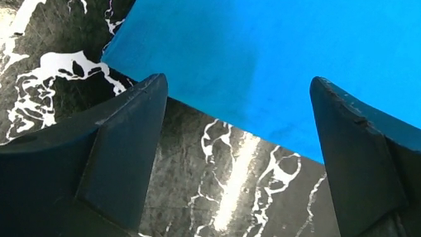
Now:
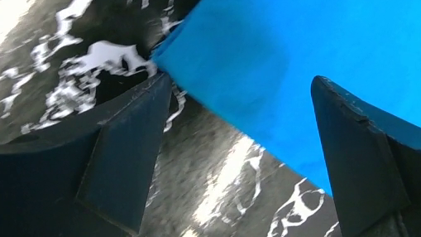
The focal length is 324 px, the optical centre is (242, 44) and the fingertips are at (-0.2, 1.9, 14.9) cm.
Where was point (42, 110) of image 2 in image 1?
[7, 125]
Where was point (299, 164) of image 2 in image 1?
[269, 133]
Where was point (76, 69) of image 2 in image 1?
[31, 81]
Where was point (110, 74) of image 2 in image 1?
[67, 81]
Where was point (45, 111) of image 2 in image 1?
[10, 126]
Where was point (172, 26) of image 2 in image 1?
[115, 26]
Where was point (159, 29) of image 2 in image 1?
[102, 31]
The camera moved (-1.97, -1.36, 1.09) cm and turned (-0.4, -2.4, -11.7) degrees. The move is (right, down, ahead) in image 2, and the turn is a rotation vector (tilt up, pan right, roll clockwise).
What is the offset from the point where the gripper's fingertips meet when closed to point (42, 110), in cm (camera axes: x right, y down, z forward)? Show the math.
Same point in image 1: (7, 125)
Lens distortion: small
Corrected for the turn = (7, 125) rotated by (0.4, 2.4, 11.7) degrees = (16, 74)
Shift in y = 74 − 110 = -36 px
Pixels from centre = 74 − 44 = 30 px
Depth = (focal length × move down − pixels from centre × move ahead) ÷ shift = (324 × (-1.36) − 30 × 1.09) ÷ (-36) = (-440.64 − 32.7) ÷ (-36) = -473.34 ÷ (-36) = 13.1 cm
Right of the camera ≈ -8.2 cm
Down from the camera ≈ 2.7 cm
Offset = (right, down, depth) − fingertips = (-8.2, 2.7, 13.1) − (-0.2, 1.9, 14.9) = (-8.0, 0.8, -1.8) cm
If I closed now, would that point be between the fingertips? no
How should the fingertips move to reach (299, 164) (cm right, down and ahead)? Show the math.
Same point in image 1: (269, 133)
Lens distortion: small
Corrected for the turn = (269, 133) rotated by (0.4, 2.4, 11.7) degrees = (264, 136)
Shift in x = 264 − 299 = -35 px
Pixels from centre = 264 − 242 = 22 px
Depth = (focal length × move right − pixels from centre × move ahead) ÷ shift = (324 × (-1.97) − 22 × 1.09) ÷ (-35) = (-638.28 − 23.98) ÷ (-35) = -662.26 ÷ (-35) = 18.9 cm
Right of the camera = (x − centre x) × depth ÷ focal length = (299 − 242) × 18.9 ÷ 324 = 3.3 cm
Down from the camera = (y − centre y) × depth ÷ focal length = (164 − 44) × 18.9 ÷ 324 = 7.0 cm
Offset = (right, down, depth) − fingertips = (3.3, 7.0, 18.9) − (-0.2, 1.9, 14.9) = (3.5, 5.1, 4.0) cm
If I closed now, would that point be between the fingertips? no
